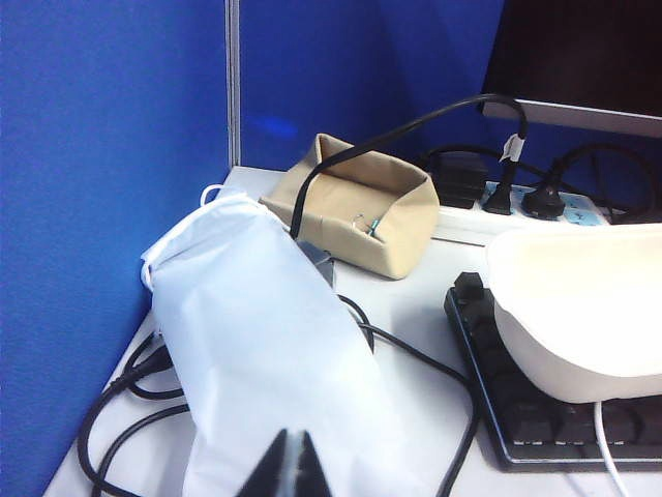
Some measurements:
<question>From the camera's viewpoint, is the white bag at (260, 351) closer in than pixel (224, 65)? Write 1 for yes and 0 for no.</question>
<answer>1</answer>
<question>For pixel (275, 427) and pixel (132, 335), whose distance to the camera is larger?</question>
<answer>pixel (132, 335)</answer>
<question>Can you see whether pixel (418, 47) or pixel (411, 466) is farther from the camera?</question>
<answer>pixel (418, 47)</answer>
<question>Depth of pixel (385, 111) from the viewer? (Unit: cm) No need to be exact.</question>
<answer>about 53 centimeters</answer>
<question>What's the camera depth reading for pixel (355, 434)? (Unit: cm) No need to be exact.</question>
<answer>about 22 centimeters</answer>
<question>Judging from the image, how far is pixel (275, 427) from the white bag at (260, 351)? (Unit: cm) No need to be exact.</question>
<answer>about 4 centimeters</answer>
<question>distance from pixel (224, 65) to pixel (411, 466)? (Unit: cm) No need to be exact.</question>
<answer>about 43 centimeters</answer>
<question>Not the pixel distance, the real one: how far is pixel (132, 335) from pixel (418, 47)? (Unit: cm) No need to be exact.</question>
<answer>about 39 centimeters</answer>
